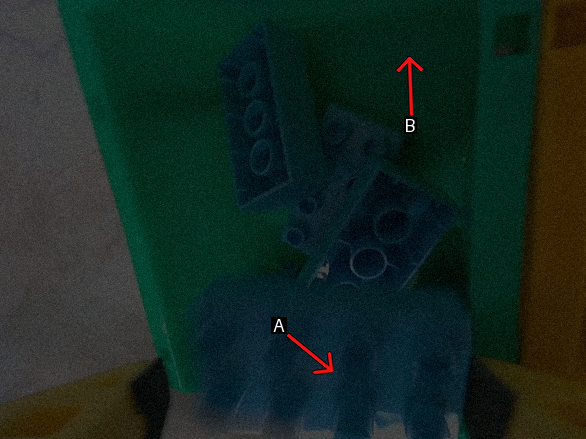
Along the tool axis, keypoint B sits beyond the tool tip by 9.3 cm.
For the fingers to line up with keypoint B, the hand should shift 3.7 cm to the right.
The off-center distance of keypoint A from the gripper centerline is 0.4 cm to the right.
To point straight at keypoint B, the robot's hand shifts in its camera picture up.
